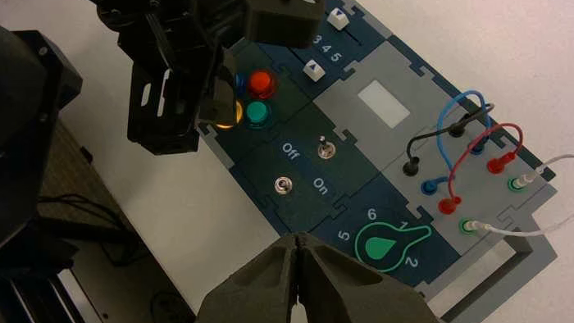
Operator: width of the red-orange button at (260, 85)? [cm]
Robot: 2.7 centimetres wide.
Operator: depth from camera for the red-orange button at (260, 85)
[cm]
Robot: Depth: 35.7 centimetres.
